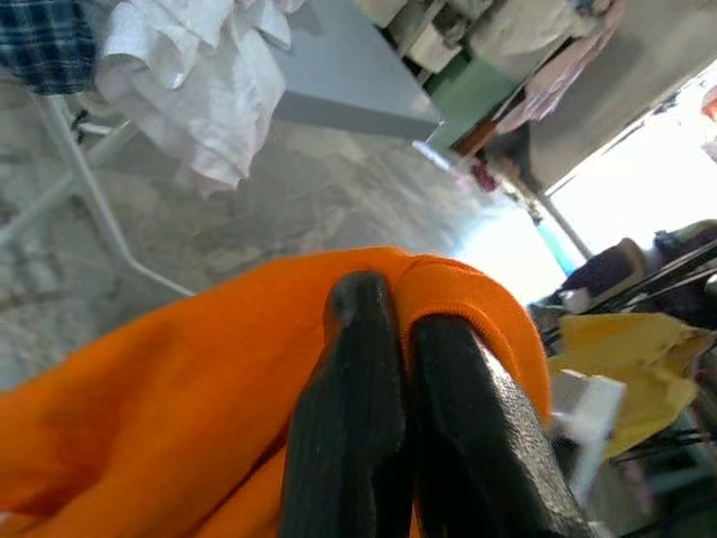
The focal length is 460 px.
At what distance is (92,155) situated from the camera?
70.4cm

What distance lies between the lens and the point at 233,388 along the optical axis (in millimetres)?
110

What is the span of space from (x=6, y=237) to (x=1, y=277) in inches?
7.60

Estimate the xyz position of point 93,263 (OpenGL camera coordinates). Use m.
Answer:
(-0.584, 0.010, -0.987)

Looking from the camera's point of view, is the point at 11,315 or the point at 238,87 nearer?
the point at 238,87

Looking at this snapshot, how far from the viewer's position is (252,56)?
428 mm

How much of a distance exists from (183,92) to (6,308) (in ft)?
2.42

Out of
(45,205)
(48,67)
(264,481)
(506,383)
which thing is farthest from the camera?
(45,205)

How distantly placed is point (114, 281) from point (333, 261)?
1.03 meters

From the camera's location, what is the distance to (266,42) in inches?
19.11

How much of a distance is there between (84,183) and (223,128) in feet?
1.35

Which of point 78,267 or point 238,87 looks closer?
point 238,87

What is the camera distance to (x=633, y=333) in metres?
0.90

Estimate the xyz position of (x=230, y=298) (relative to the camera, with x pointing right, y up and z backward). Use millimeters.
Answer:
(-35, -8, -119)

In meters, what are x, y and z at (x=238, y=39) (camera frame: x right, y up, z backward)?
(-0.114, 0.210, -0.417)

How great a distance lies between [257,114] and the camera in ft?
1.41

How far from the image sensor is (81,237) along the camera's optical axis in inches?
39.55

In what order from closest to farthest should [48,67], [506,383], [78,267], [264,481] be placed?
[506,383] → [264,481] → [48,67] → [78,267]

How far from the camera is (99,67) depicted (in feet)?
1.06

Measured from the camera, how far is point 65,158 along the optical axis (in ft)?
2.09

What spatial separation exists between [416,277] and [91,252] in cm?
109.5

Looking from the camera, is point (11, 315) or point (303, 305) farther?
point (11, 315)
